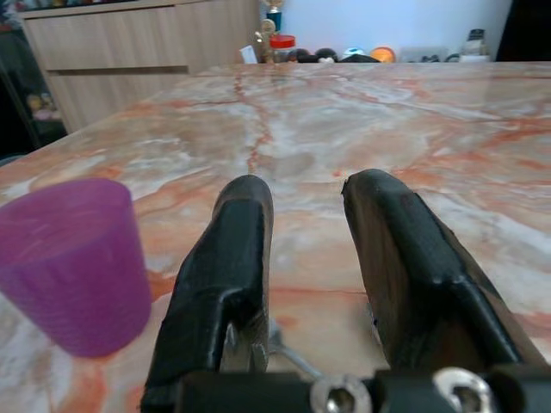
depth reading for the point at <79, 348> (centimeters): 17.8
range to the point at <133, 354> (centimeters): 19.8
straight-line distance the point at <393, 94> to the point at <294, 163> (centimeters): 32.2
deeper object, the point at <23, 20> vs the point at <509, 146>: point at <23, 20>
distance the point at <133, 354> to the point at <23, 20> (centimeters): 132.9
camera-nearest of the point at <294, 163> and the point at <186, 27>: point at <294, 163>
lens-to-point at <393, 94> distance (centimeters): 61.0
